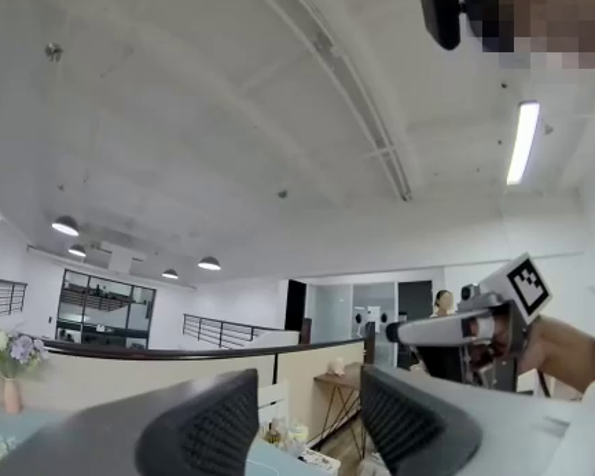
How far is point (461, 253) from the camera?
2.651 m

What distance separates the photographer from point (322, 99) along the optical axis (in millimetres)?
2242

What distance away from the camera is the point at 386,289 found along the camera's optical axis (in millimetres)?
5085

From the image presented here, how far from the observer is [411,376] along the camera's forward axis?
64 mm

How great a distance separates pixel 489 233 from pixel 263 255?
463.1cm

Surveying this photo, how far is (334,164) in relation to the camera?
3213 mm

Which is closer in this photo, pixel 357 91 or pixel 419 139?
pixel 357 91

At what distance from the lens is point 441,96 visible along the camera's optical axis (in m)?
1.772

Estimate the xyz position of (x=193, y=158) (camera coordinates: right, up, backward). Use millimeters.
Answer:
(-1723, 1349, -3209)

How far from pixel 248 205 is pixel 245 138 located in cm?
175.8

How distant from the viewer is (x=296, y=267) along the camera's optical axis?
4391 millimetres

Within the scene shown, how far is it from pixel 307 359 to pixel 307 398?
35.1cm

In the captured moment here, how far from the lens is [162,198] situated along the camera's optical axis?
13.495ft

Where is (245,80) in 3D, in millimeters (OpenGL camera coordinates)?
(-583, 1785, -2060)

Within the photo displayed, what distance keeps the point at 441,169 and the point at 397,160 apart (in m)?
0.770

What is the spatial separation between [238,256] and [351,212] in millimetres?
3270

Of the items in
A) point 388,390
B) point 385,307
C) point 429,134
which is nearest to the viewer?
point 388,390

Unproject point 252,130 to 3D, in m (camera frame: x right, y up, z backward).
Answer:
(-0.622, 1.501, -2.728)

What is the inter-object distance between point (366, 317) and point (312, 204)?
3.319 meters

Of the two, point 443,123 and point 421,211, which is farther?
point 421,211

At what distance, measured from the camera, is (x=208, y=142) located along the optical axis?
2.916m

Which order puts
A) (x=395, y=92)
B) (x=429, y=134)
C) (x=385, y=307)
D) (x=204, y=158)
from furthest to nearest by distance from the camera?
(x=385, y=307)
(x=204, y=158)
(x=429, y=134)
(x=395, y=92)
